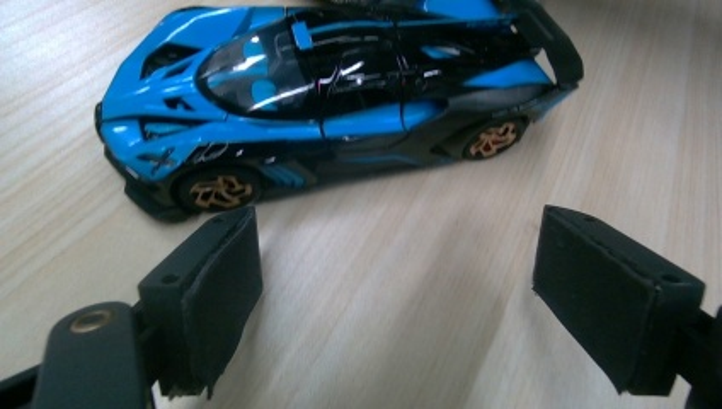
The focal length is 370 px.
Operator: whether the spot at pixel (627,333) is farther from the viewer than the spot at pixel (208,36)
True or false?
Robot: false
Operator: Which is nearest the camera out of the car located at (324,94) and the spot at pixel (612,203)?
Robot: the car located at (324,94)
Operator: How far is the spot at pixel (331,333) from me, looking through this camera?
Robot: roughly 10.1 centimetres
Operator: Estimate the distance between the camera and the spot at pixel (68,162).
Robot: roughly 11.7 centimetres
